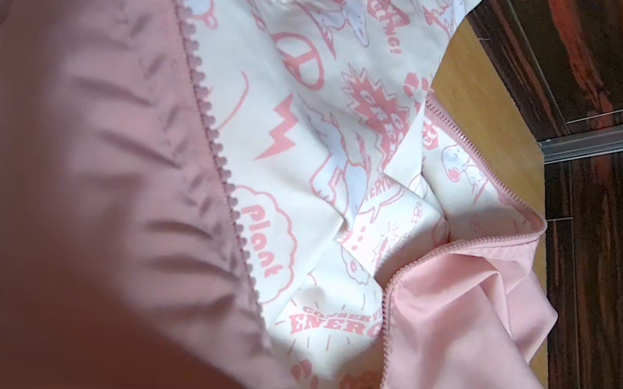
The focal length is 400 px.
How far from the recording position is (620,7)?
54.2 cm

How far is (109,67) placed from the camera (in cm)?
9.0

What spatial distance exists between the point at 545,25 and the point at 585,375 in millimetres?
520

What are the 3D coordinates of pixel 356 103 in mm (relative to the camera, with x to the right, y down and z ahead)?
(22, -42, 210)

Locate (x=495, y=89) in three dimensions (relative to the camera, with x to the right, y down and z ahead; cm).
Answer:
(25.6, -13.5, 59.7)

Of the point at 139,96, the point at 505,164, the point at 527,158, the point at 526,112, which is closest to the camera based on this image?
the point at 139,96

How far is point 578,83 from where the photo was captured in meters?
0.674

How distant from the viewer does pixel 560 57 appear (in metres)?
0.631

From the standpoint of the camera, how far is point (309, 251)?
0.144m

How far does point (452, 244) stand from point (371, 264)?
0.070 meters

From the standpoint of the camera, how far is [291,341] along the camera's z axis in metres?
0.203

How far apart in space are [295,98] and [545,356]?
0.699 m

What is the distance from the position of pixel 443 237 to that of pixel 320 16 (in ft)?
0.615

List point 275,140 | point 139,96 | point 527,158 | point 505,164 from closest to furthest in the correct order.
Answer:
1. point 139,96
2. point 275,140
3. point 505,164
4. point 527,158

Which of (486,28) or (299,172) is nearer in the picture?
(299,172)

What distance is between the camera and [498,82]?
0.612 meters

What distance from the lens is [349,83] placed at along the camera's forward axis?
212 mm

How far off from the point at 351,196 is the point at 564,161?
2.658 ft

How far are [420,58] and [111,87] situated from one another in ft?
0.683

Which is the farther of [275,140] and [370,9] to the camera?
[370,9]

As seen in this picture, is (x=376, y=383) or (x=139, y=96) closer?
(x=139, y=96)

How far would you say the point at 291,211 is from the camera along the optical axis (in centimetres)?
13.3

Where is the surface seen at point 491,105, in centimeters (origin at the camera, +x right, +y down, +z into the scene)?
(24.4, -11.0, 57.7)
